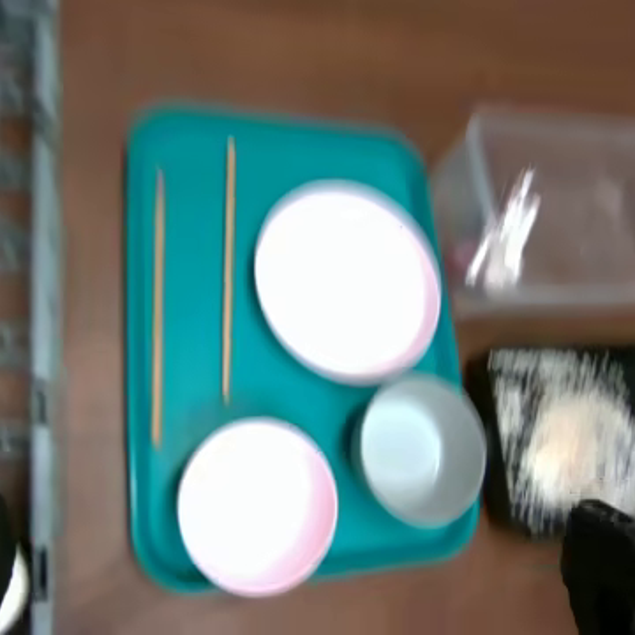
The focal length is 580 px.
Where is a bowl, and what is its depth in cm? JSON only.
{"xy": [256, 508], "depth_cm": 43.7}
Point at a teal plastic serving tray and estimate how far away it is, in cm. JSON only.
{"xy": [295, 150], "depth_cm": 56.5}
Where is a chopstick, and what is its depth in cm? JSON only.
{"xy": [157, 267], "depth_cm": 48.1}
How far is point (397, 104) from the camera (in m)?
0.632
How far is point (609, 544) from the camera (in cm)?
8.3
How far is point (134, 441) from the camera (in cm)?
43.0
